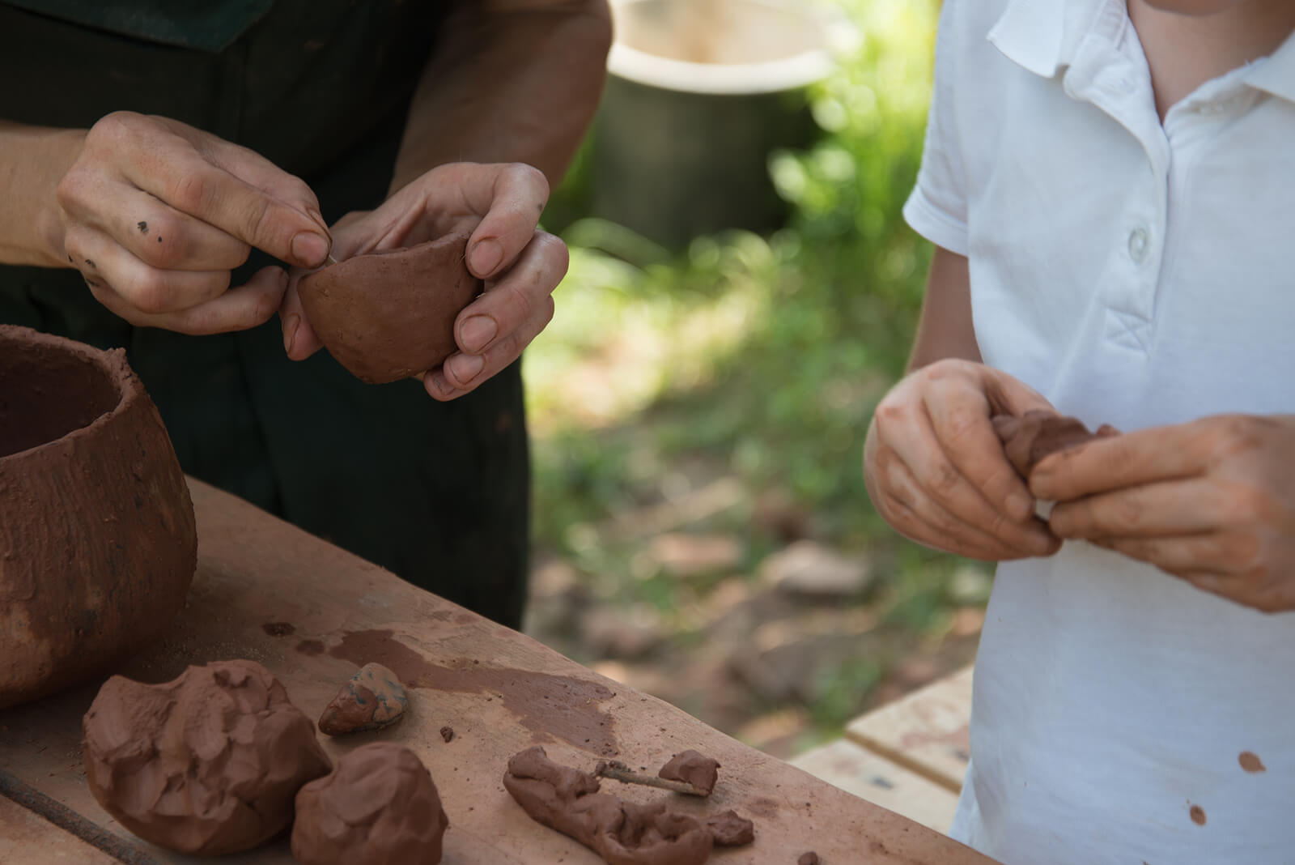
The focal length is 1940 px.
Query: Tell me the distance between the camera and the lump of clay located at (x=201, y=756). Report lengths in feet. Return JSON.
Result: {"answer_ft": 2.7}
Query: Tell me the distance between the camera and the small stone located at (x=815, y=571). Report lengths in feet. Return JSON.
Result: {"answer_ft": 6.1}
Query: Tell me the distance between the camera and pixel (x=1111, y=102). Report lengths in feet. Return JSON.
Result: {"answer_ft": 3.0}
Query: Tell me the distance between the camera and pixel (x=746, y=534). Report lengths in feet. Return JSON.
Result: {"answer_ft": 6.4}
